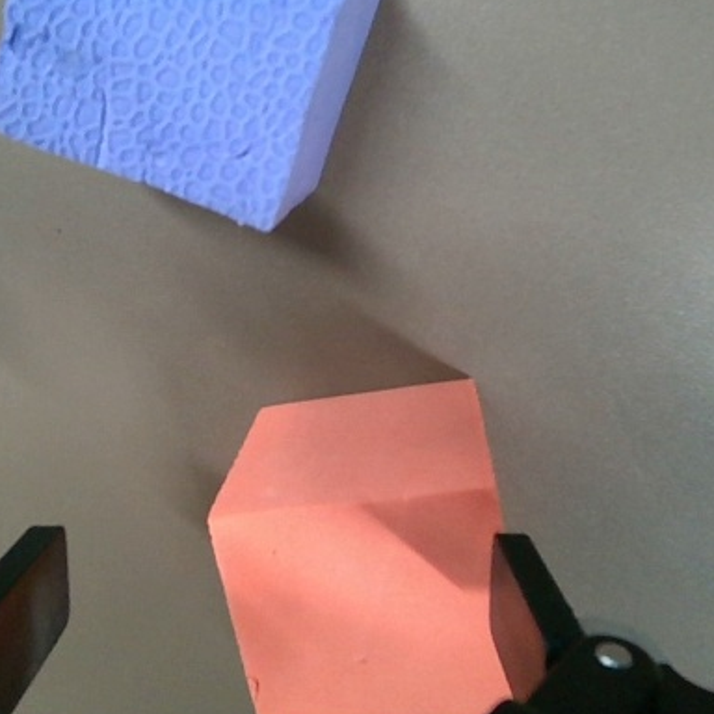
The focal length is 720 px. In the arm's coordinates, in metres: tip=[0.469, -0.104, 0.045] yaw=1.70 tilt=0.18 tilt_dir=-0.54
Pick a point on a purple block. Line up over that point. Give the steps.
Purple block: at (179, 26)
Where the gripper would land: (280, 568)
Offset right in the image: about -0.012 m
Offset up in the image: about 0.116 m
Image right, in the arm's axes = (cos(yaw), sin(yaw)) = (cos(1.70), sin(1.70)) = (-0.129, 0.992)
Image up, in the arm's axes = (-sin(yaw), cos(yaw)) = (-0.992, -0.129)
Move = offset right * image right + offset up * image up = -0.012 * (-0.129, 0.992) + 0.116 * (-0.992, -0.129) = (-0.114, -0.027) m
Goal = tip + move = (0.469, -0.104) + (-0.114, -0.027) = (0.355, -0.131) m
Distance to move = sqrt((-0.114)^2 + (-0.027)^2) = 0.117 m
Already lined up (within 0.02 m)? 0.117 >= 0.02, so no
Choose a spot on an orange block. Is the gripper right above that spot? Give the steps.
Orange block: at (367, 569)
Where the gripper would land: (280, 568)
Offset right in the image: about 0.020 m
Offset up in the image: about 0.004 m
Image right, in the arm's axes = (cos(yaw), sin(yaw)) = (cos(1.70), sin(1.70)) = (-0.129, 0.992)
Image up, in the arm's axes = (-sin(yaw), cos(yaw)) = (-0.992, -0.129)
Move = offset right * image right + offset up * image up = 0.020 * (-0.129, 0.992) + 0.004 * (-0.992, -0.129) = (-0.007, 0.019) m
Goal = tip + move = (0.469, -0.104) + (-0.007, 0.019) = (0.462, -0.085) m
Distance to move = sqrt((-0.007)^2 + 0.019^2) = 0.02025 m
Lined up (within 0.02 m)? 0.02025 >= 0.02, so no
